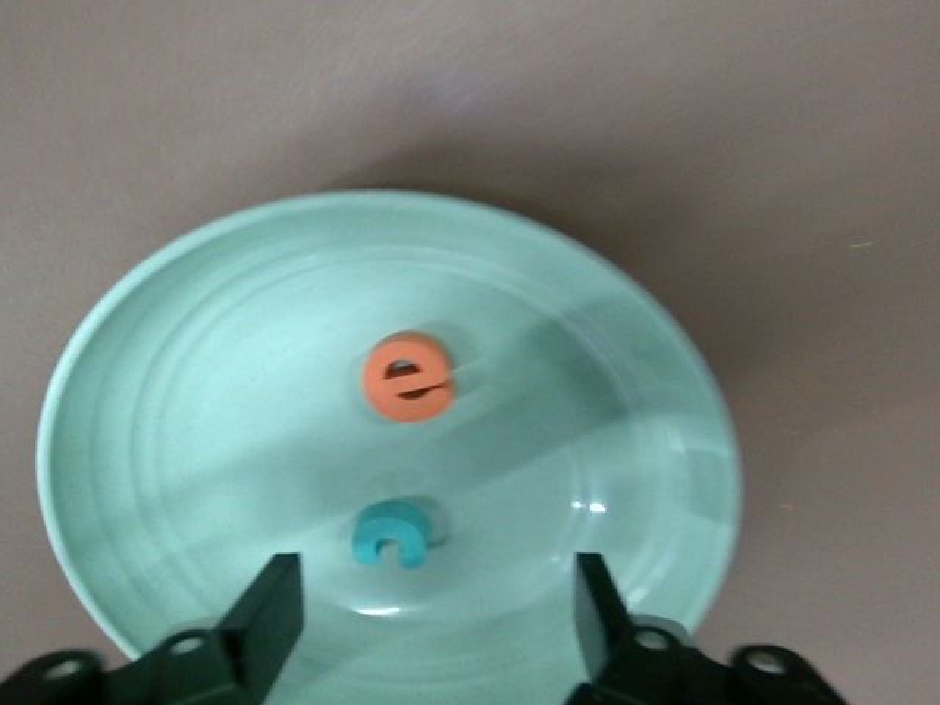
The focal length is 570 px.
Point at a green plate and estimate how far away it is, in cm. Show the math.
Pixel: (176, 366)
Edges: (37, 448), (736, 448)
Apparent span = 736 − 37 = 699 px
True span ≈ 18.6 cm
Distance from the camera = focal length × true span / apparent span = 570 × 18.6 / 699 = 15.2 cm
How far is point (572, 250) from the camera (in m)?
0.131
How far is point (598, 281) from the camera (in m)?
0.137
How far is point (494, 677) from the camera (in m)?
0.203
